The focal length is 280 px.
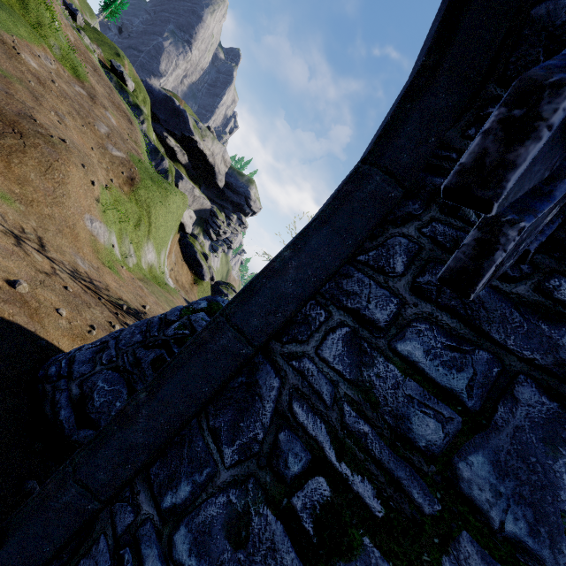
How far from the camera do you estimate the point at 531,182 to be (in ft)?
2.51

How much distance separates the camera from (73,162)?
13.0 metres

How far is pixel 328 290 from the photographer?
1955 millimetres

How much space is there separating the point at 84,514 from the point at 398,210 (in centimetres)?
283

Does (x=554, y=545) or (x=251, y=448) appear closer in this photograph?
(x=554, y=545)

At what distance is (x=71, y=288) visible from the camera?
26.7ft

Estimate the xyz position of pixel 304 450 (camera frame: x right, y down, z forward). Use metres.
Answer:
(0.12, 0.90, 1.52)

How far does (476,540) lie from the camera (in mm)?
1116

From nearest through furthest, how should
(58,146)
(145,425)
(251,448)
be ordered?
(251,448)
(145,425)
(58,146)

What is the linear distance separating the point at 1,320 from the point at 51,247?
5.83m

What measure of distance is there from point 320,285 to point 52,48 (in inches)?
1351

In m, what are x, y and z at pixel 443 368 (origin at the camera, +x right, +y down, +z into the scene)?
(0.82, 0.44, 1.45)

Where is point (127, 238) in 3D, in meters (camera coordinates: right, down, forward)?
(-10.03, -2.89, 18.30)

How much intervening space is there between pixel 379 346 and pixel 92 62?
152ft

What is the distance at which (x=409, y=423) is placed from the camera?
1391 millimetres

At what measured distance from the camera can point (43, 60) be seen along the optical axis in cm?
1980

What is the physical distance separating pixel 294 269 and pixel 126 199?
21103 millimetres

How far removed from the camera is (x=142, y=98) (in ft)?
177

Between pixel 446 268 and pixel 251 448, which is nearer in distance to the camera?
pixel 446 268

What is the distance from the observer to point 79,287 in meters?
8.65

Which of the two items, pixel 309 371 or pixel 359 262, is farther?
pixel 359 262

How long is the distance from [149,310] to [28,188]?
20.5 ft

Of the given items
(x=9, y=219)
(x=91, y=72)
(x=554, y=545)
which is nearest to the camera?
(x=554, y=545)
